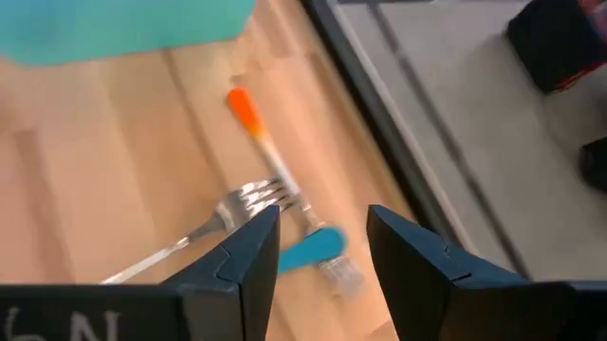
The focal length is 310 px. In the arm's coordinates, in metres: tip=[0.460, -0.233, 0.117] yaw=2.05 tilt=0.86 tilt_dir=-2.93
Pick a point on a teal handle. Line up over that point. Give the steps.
Teal handle: pixel (308, 251)
Going straight down, the gripper lands at: (267, 267)
Gap right in the picture ≈ 0.027 m
Gap up in the picture ≈ 0.011 m
Picture right, in the arm's axes = (cos(yaw), sin(yaw)) = (cos(2.05), sin(2.05)) = (-0.461, 0.887)
Picture up, in the arm's axes = (-sin(yaw), cos(yaw)) = (-0.887, -0.461)
Move = gap right × picture right + gap up × picture up = 0.027 × (-0.461, 0.887) + 0.011 × (-0.887, -0.461) = (-0.022, 0.019) m
Goal = tip + move = (0.460, -0.233) + (-0.022, 0.019) = (0.438, -0.214) m
Distance to move = √((-0.022)² + 0.019²) = 0.029 m
Already lined up (within 0.02 m)? 0.029 ≥ 0.02, so no
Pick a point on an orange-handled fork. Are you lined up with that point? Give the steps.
Orange-handled fork: pixel (248, 112)
Going straight down, the gripper lands at: (267, 267)
Gap right in the picture ≈ -0.022 m
Gap up in the picture ≈ 0.113 m
Picture right, in the arm's axes = (cos(yaw), sin(yaw)) = (cos(2.05), sin(2.05)) = (-0.461, 0.887)
Picture up, in the arm's axes = (-sin(yaw), cos(yaw)) = (-0.887, -0.461)
Move = gap right × picture right + gap up × picture up = -0.022 × (-0.461, 0.887) + 0.113 × (-0.887, -0.461) = (-0.090, -0.072) m
Goal = tip + move = (0.460, -0.233) + (-0.090, -0.072) = (0.370, -0.305) m
Distance to move = √((-0.090)² + (-0.072)²) = 0.115 m
Lined up (within 0.02 m)? 0.115 ≥ 0.02, so no
